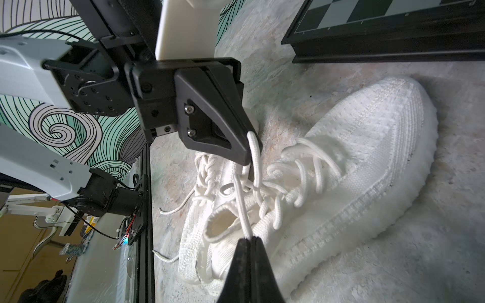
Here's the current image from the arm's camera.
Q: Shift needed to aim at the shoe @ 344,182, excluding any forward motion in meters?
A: right: 0.070 and up: 0.012
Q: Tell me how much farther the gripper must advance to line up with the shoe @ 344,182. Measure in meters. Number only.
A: 0.039
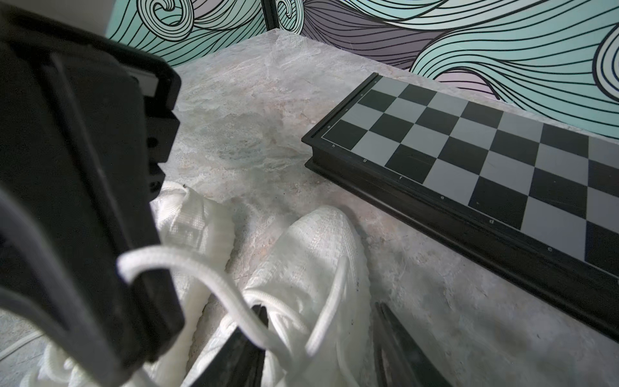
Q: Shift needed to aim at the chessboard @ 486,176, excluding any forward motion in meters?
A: right: 0.145 and up: 0.015
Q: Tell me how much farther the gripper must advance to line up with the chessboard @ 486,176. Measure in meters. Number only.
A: 0.109
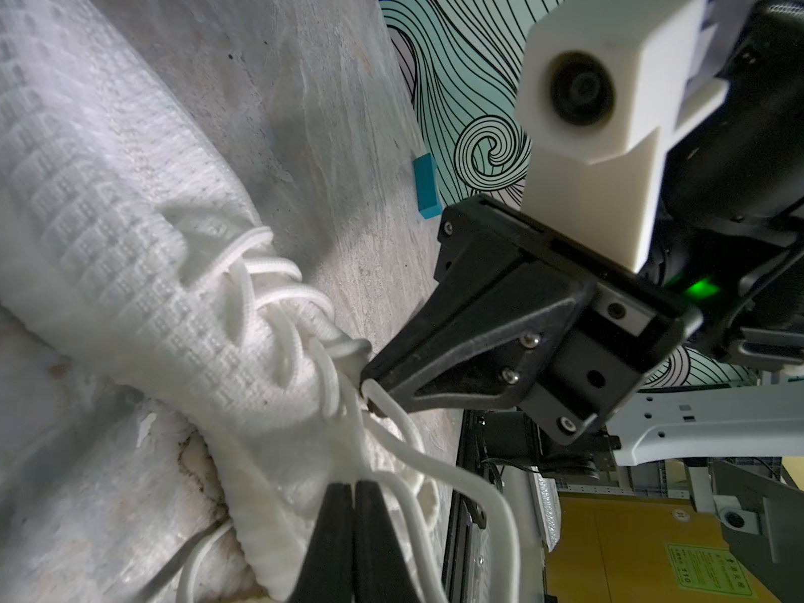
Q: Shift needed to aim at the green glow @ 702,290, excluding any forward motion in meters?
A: right: 0.194 and up: 0.012
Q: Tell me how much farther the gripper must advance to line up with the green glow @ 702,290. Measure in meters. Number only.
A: 0.108
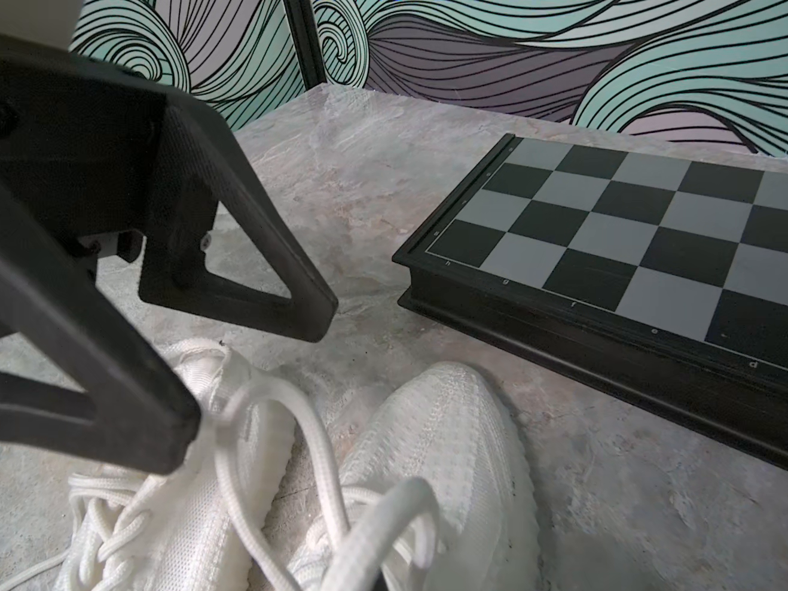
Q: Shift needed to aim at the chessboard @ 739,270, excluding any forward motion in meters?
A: right: 0.189 and up: 0.035
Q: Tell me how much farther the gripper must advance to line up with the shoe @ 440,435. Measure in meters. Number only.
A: 0.085
